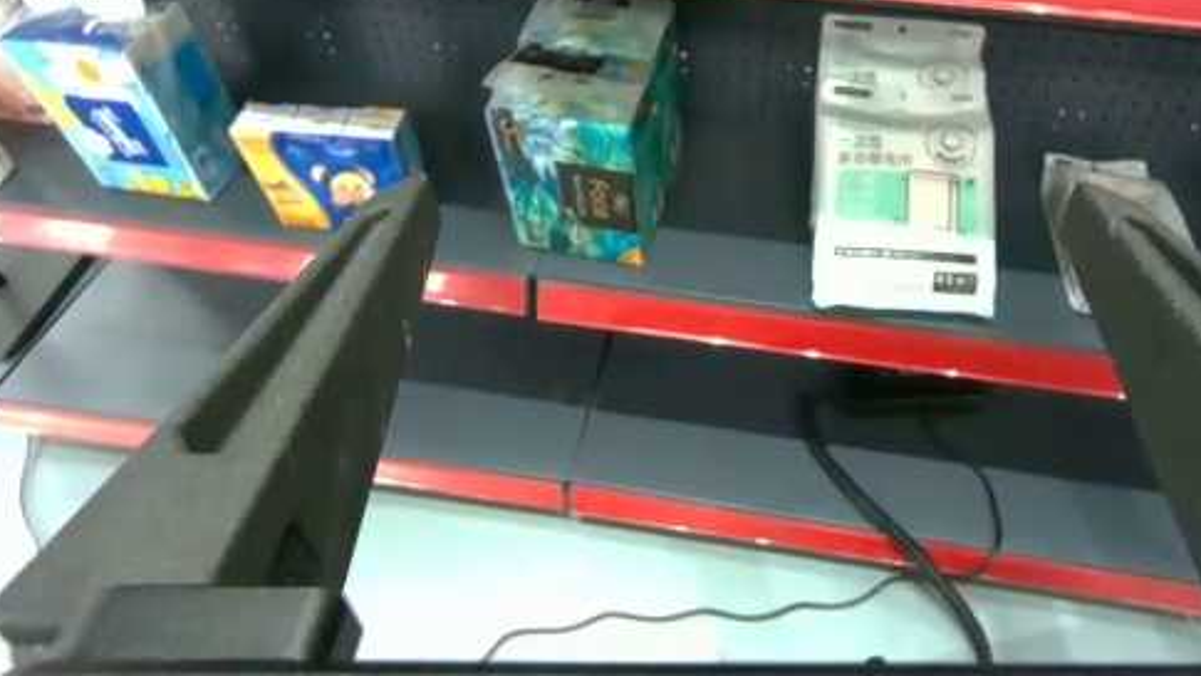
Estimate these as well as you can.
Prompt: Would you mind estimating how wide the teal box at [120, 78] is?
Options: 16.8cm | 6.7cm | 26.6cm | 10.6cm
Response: 16.8cm

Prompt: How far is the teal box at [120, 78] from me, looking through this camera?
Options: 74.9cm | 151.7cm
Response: 74.9cm

